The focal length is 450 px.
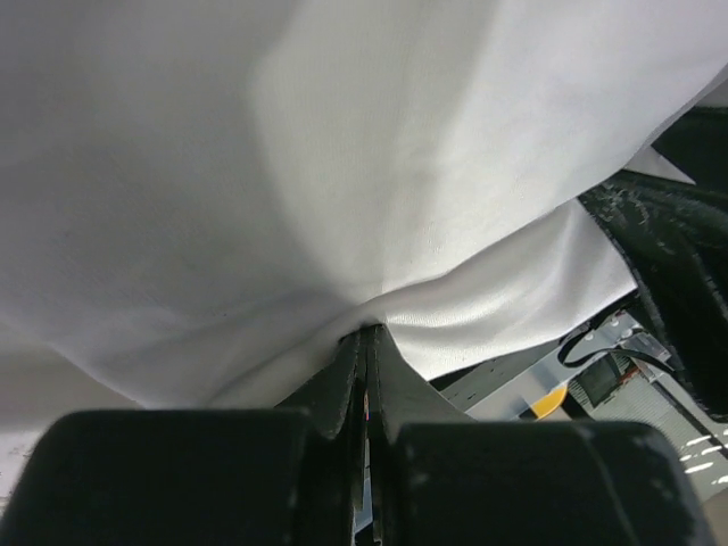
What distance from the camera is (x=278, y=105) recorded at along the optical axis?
72 mm

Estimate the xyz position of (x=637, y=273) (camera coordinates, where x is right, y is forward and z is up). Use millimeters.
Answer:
(83, 137, 0)

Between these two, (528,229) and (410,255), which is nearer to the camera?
(410,255)

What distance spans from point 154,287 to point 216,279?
0.040ft

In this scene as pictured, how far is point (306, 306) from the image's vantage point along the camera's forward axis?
11.4 centimetres

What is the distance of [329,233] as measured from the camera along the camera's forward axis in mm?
99

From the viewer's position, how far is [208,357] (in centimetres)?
10.8

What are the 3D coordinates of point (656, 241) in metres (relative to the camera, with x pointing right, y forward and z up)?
(0.081, 0.125, 0.009)

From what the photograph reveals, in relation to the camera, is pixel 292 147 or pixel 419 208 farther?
pixel 419 208

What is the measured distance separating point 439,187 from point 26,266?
8.1 cm

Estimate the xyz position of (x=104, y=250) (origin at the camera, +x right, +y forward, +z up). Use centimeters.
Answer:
(-4.6, 7.6, 0.4)

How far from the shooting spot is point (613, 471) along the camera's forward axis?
31 millimetres

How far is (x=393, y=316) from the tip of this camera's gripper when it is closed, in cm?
1.4

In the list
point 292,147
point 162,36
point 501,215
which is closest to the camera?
point 162,36

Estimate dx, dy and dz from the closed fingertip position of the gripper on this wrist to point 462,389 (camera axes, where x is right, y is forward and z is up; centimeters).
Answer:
(7.4, 20.2, -7.2)

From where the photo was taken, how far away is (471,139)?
0.10 meters

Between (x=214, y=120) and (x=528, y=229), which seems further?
(x=528, y=229)

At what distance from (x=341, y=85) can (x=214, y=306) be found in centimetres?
5.4

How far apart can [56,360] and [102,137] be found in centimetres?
5.4

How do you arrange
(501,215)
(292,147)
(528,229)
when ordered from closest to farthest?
(292,147) < (501,215) < (528,229)

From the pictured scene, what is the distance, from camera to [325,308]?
11.9 cm

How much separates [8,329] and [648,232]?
0.505 ft

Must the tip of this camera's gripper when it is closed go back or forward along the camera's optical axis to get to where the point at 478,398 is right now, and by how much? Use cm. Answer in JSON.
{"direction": "forward", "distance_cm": 26.1}

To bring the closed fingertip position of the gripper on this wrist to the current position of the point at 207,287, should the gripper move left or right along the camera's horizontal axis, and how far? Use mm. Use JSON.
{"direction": "left", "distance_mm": 32}

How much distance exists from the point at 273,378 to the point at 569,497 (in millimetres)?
104

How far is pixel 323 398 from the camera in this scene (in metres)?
0.08

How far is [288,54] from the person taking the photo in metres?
0.07
